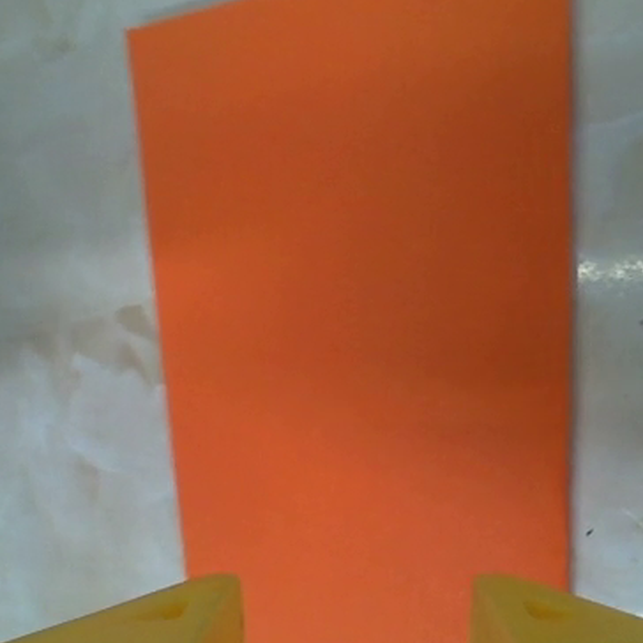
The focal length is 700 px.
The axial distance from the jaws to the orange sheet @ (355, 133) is 7.0 centimetres.
